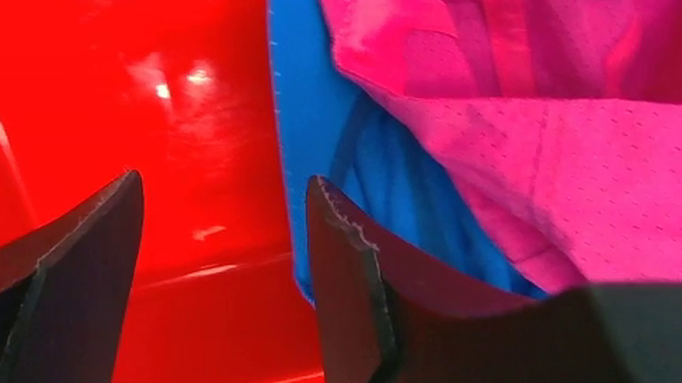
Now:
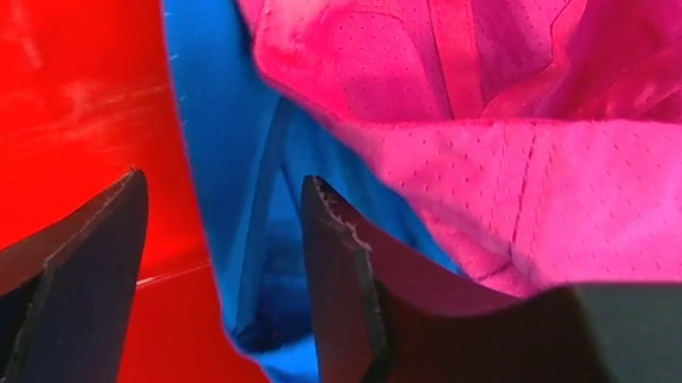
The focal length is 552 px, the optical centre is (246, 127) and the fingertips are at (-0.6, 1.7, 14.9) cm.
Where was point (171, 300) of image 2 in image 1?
[268, 280]
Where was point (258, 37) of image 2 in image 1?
[337, 39]
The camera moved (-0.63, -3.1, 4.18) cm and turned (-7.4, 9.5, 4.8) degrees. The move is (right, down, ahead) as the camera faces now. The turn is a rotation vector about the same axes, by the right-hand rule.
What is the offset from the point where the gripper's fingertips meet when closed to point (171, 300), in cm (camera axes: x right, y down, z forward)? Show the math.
Same point in image 1: (268, 280)
Lens distortion: small
With the camera's turn undone = (268, 280) rotated by (7.4, -9.5, -4.8) degrees = (186, 208)
Shift in y = 208 - 300 = -92 px
Pixels from centre = 208 - 127 = 81 px
Depth = (focal length * move down - pixels from centre * move ahead) / shift = (552 * (-3.1) - 81 * 4.18) / (-92) = (-1711.2 - 338.58) / (-92) = -2049.78 / (-92) = 22.3 cm
Right of the camera = (x - centre x) * depth / focal length = (171 - 246) * 22.3 / 552 = -3.0 cm
Down from the camera = (y - centre y) * depth / focal length = (300 - 127) * 22.3 / 552 = 7.0 cm
From the fingertips = (right, down, depth) - fingertips = (-3.0, 7.0, 22.3) - (-0.6, 1.7, 14.9) = (-2.4, 5.3, 7.4) cm
Between the fingers? no
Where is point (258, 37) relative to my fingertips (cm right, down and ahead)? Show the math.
Same point in image 1: (337, 39)
Lens distortion: small
With the camera's turn undone = (337, 39) rotated by (7.4, -9.5, -4.8) degrees = (235, -38)
Shift in y = -38 - 37 = -75 px
Pixels from centre = -38 - 127 = -165 px
Depth = (focal length * move down - pixels from centre * move ahead) / shift = (552 * (-3.1) - (-165) * 4.18) / (-75) = (-1711.2 - (-689.7)) / (-75) = -1021.5 / (-75) = 13.6 cm
Right of the camera = (x - centre x) * depth / focal length = (258 - 246) * 13.6 / 552 = 0.3 cm
Down from the camera = (y - centre y) * depth / focal length = (37 - 127) * 13.6 / 552 = -2.2 cm
From the fingertips = (right, down, depth) - fingertips = (0.3, -2.2, 13.6) - (-0.6, 1.7, 14.9) = (0.9, -3.9, -1.3) cm
Between the fingers? no
